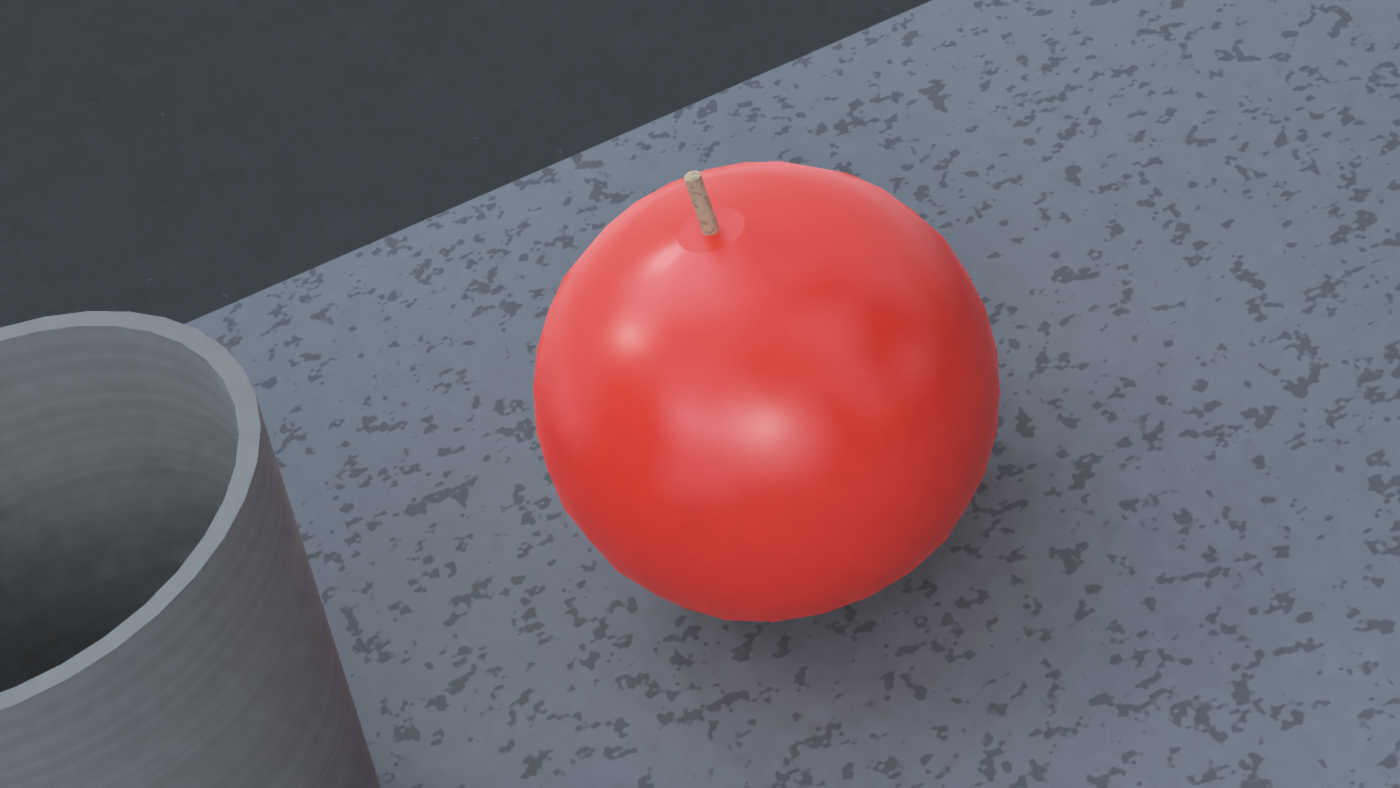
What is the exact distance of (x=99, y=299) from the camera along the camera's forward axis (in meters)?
2.20

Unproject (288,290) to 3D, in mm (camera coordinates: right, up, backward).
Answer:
(-78, 20, -540)

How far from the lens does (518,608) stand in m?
0.46

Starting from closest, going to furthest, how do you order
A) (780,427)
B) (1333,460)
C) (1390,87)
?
(780,427) → (1333,460) → (1390,87)

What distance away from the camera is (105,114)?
238.8 cm

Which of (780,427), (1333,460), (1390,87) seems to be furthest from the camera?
(1390,87)

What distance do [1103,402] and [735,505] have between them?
0.274ft

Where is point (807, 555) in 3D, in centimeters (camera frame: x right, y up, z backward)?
(1.5, -2.3, -40.8)

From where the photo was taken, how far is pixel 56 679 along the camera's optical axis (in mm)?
343

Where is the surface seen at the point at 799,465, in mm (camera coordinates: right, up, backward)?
(14, -10, -400)

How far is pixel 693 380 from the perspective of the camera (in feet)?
1.31

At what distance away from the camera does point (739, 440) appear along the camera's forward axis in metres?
0.40

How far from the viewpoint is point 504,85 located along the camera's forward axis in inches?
89.04

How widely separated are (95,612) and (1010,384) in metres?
0.15

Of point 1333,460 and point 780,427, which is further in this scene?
point 1333,460

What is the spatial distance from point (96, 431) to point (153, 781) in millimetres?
64

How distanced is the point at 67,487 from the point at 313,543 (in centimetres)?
7.9

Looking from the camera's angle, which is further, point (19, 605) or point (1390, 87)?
point (1390, 87)

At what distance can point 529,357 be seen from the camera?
0.51 m

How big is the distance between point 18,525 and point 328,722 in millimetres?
59

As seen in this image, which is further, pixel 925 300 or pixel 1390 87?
pixel 1390 87

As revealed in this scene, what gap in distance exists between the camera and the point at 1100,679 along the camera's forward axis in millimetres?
418

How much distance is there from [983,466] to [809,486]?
0.115 ft
